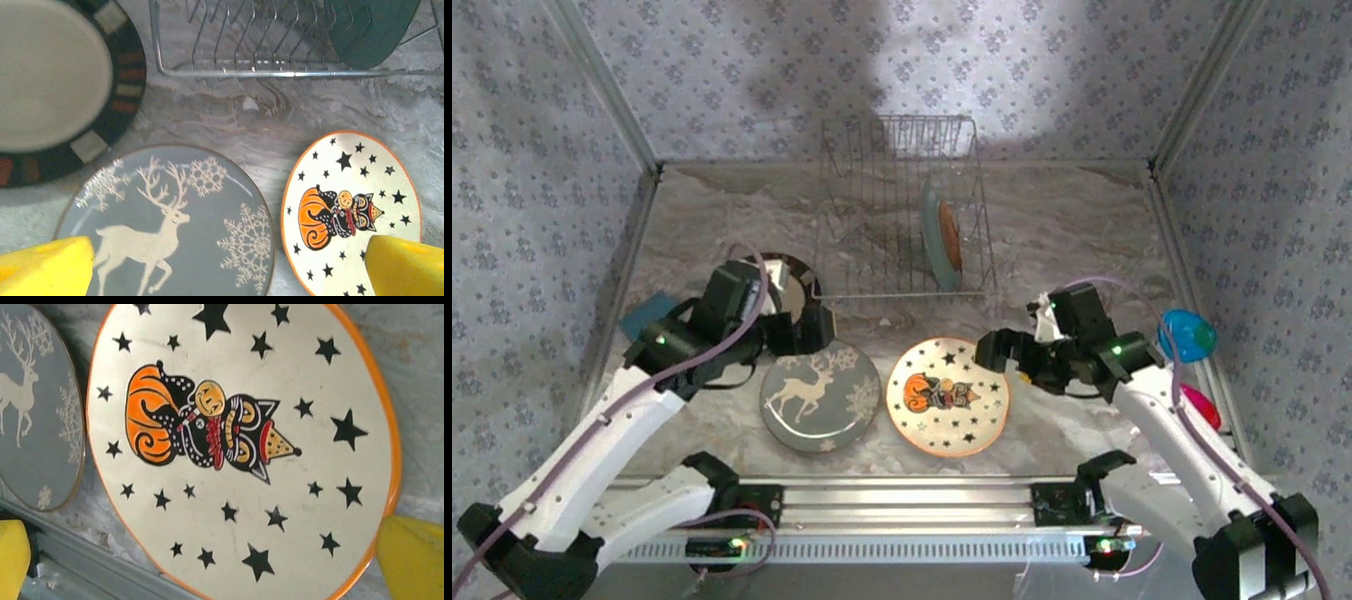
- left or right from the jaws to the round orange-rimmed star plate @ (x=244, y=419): right
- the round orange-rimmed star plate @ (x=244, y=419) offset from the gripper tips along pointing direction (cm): 11.7
